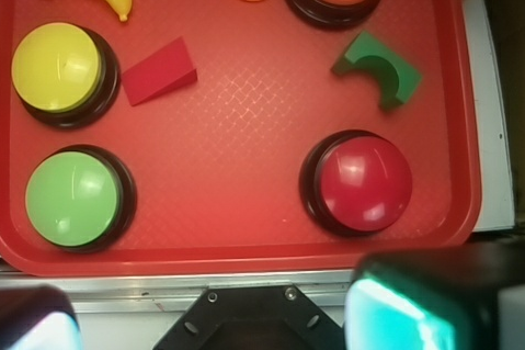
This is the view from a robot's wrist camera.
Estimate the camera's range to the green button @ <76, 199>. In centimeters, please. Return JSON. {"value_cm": 26.7}
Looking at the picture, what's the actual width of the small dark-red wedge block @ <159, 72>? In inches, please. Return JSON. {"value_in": 1.3}
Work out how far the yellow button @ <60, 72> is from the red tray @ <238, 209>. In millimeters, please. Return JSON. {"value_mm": 176}
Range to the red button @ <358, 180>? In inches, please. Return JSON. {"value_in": 10.9}
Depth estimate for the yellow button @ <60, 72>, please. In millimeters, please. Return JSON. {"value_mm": 273}
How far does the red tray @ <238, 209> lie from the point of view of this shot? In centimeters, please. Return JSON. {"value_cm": 30.2}
